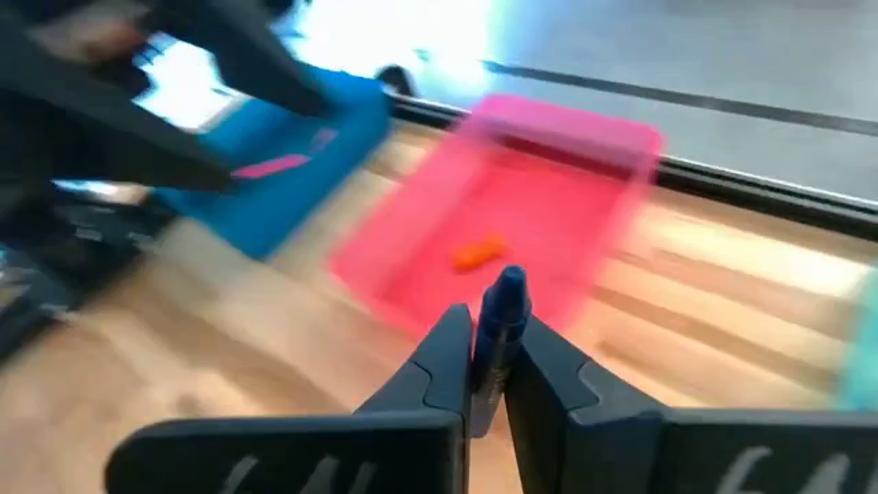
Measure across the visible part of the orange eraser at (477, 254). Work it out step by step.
Physical span ≈ 5.1 cm
Edges: (453, 262), (505, 245)
Span in the image = √((505 - 453)² + (262 - 245)²) = 55 px
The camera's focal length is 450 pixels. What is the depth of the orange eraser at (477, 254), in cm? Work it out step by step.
Depth = focal length · physical span / span in the image = 450 · 5.1 / 55 = 41.7 cm
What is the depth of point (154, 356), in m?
0.438
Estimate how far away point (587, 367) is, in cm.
7.3
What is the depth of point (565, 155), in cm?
46.7
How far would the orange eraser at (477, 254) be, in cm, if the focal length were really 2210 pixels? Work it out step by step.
Depth = focal length · physical span / span in the image = 2210 · 5.1 / 55 = 204.9 cm
